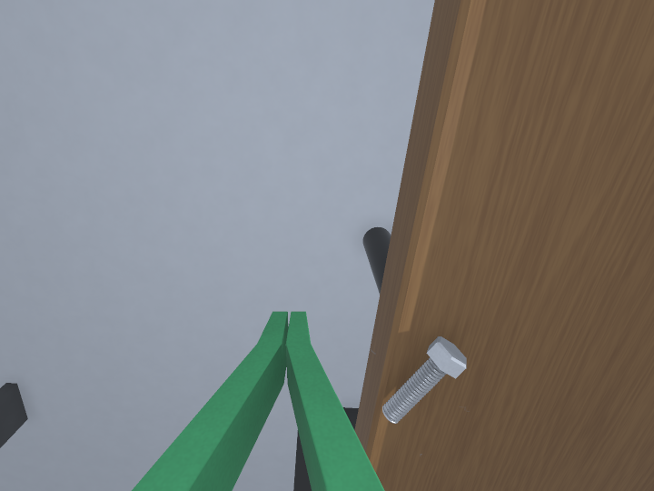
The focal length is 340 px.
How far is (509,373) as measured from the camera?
13.2cm

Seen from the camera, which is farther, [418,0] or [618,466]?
[418,0]

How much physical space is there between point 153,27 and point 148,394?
1204 mm

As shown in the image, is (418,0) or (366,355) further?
(366,355)

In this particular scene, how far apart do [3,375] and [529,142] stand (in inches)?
68.52

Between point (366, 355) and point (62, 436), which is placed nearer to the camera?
point (366, 355)

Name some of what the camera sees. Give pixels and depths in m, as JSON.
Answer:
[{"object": "bolt", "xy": [426, 378], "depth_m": 0.120}]

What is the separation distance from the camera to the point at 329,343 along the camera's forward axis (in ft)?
3.911

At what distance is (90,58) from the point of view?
85.1cm

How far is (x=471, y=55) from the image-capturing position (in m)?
0.091

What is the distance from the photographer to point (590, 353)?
129 millimetres

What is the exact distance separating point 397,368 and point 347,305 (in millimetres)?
1019

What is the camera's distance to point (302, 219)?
1.020m

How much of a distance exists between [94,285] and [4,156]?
43.3 centimetres

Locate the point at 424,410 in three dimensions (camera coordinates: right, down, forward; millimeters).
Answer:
(40, 68, 139)

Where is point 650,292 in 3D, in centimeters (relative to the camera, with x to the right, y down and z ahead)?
(11.6, 1.7, 12.0)

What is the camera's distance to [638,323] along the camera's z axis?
0.408 ft

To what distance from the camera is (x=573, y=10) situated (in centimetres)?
8.7
